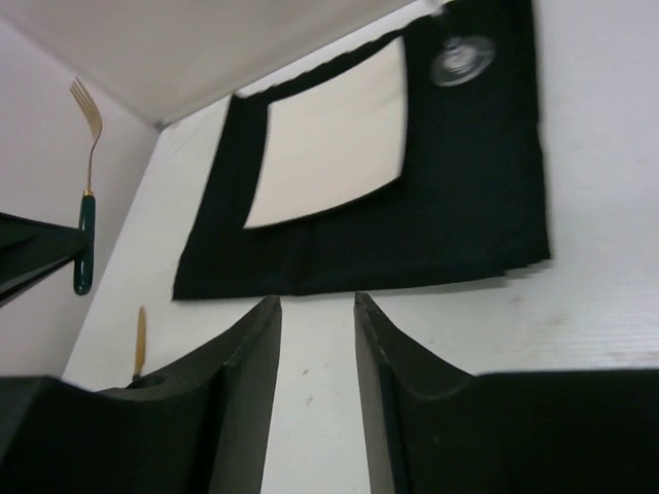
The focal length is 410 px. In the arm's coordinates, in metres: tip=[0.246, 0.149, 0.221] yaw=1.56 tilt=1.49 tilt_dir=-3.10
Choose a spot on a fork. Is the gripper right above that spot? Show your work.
Fork: at (83, 270)
Going straight down, the gripper lands at: (490, 406)
Gap right in the image: about -0.222 m
Gap up in the image: about 0.095 m
Image right, in the arm's axes = (cos(yaw), sin(yaw)) = (cos(1.56), sin(1.56)) = (0.011, 1.000)
Image up, in the arm's axes = (-sin(yaw), cos(yaw)) = (-1.000, 0.011)
Move = gap right * image right + gap up * image up = -0.222 * (0.011, 1.000) + 0.095 * (-1.000, 0.011) = (-0.097, -0.221) m
Target = tip + move = (0.246, 0.149) + (-0.097, -0.221) = (0.149, -0.072) m
Distance to move = sqrt((-0.097)^2 + (-0.221)^2) = 0.241 m
Lined up (within 0.02 m)? 0.241 >= 0.02, so no
